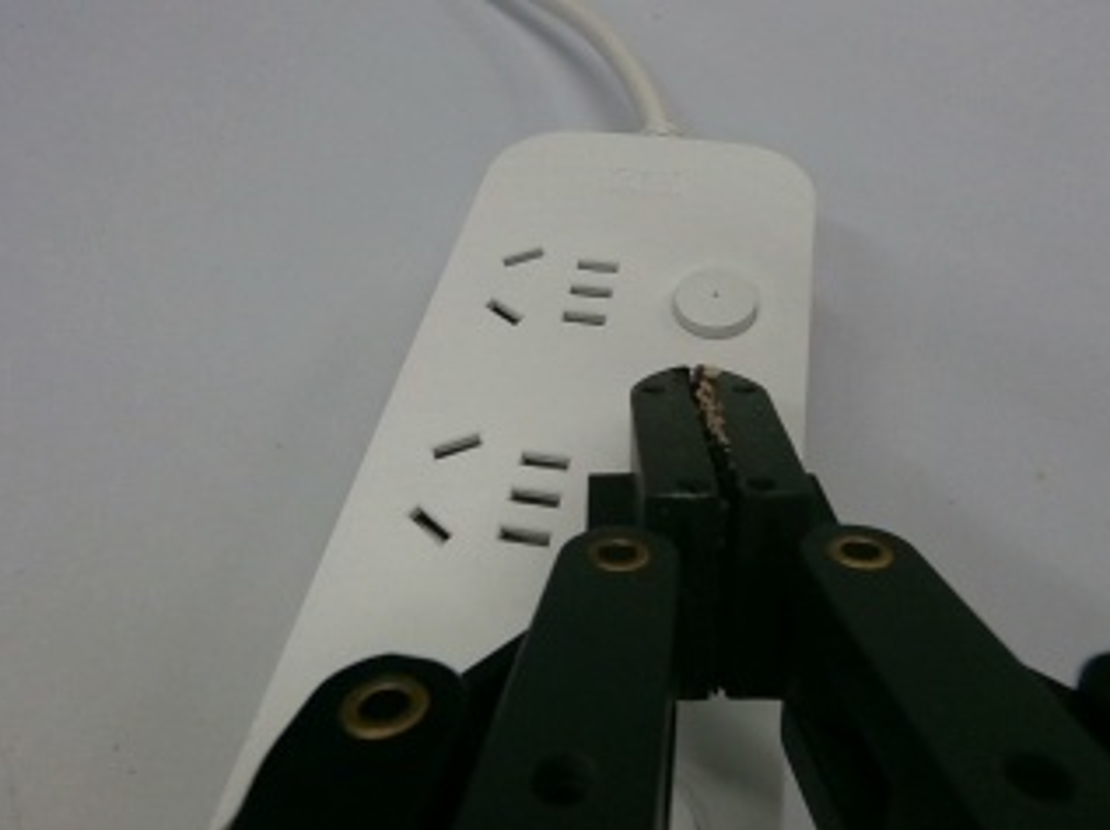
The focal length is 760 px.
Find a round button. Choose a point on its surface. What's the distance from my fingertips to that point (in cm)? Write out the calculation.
Where the fingertips would meet: pixel (685, 464), depth ≈ 11.2 cm
Round button: pixel (716, 299), depth ≈ 13.3 cm
Forward = object depth − fingertip depth = 13.3 − 11.2 = 2.1 cm
Right of the fingertips ≈ 0.7 cm
Down from the fingertips ≈ -2.7 cm
Straight-line distance = √(forward² + right² + down²) = √(2.1² + 0.7² + (-2.7)²) = 3.5 cm
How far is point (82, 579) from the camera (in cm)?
14.2
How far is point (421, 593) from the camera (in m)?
0.105
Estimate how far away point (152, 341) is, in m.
0.179
